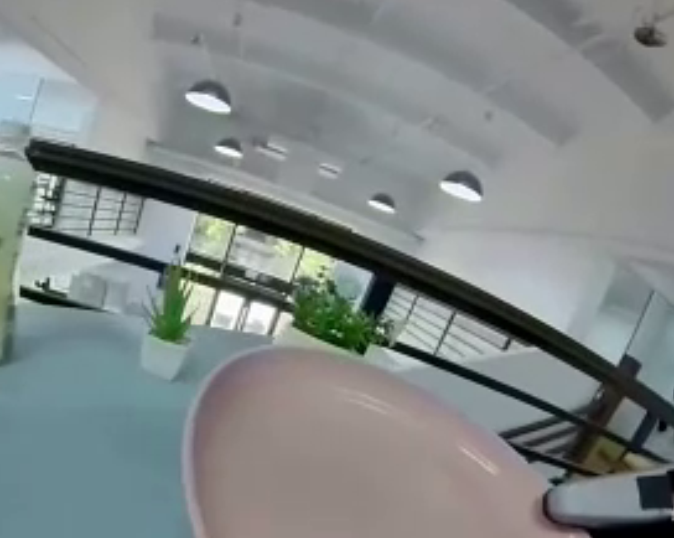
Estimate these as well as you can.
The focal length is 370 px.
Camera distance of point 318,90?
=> 485 cm
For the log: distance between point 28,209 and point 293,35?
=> 465 cm
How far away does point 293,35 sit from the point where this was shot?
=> 414 cm
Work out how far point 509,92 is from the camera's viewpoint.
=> 402 cm
